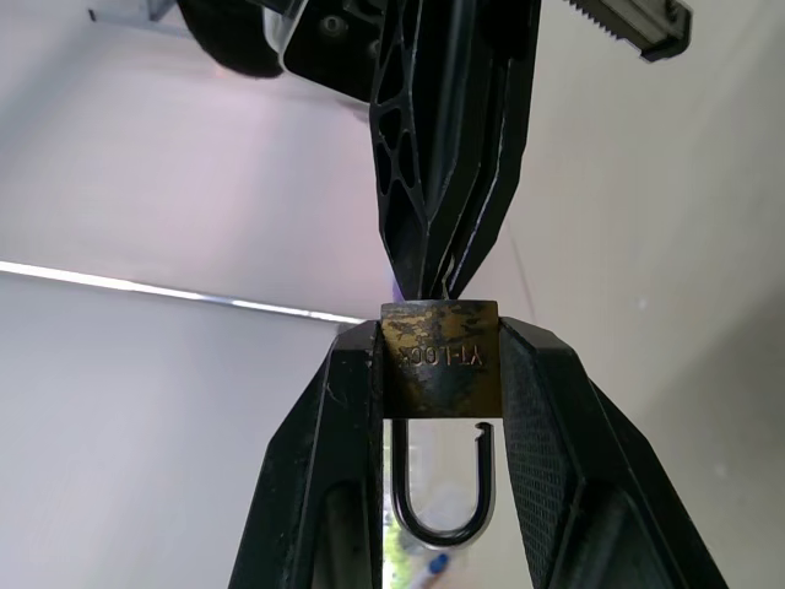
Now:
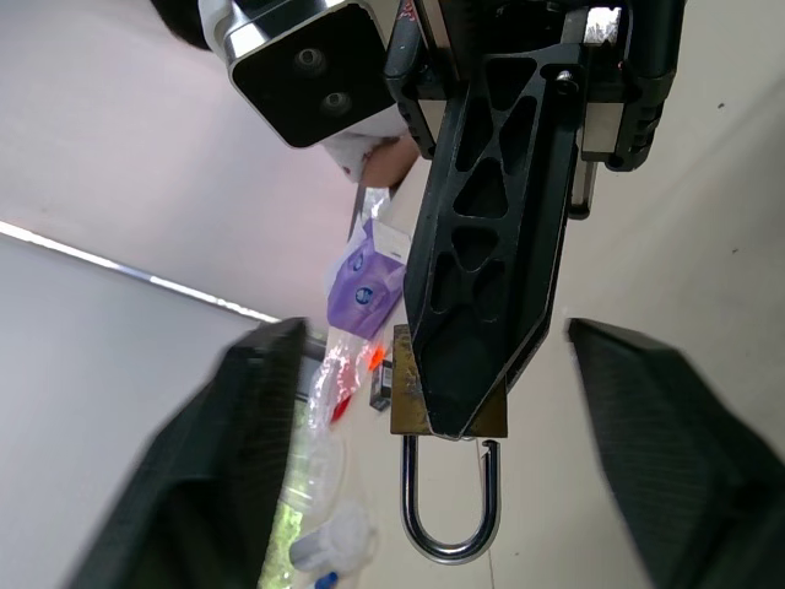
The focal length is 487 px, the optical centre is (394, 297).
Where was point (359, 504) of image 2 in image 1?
[457, 486]
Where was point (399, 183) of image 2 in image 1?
hidden
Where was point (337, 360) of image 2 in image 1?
hidden
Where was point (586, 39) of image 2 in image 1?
out of view
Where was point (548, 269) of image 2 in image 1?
moved
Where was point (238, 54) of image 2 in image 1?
moved
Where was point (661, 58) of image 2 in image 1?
moved
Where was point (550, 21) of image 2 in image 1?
moved
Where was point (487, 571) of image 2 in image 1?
hidden
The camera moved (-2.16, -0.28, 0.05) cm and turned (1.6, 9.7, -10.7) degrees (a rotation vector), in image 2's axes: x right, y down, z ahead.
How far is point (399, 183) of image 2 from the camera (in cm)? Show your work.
In image 1: hidden, so can't triangulate
Depth by eye ≈ 96.4 cm
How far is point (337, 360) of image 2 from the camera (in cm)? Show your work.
In image 1: hidden, so can't triangulate
Depth by eye ≈ 70.3 cm
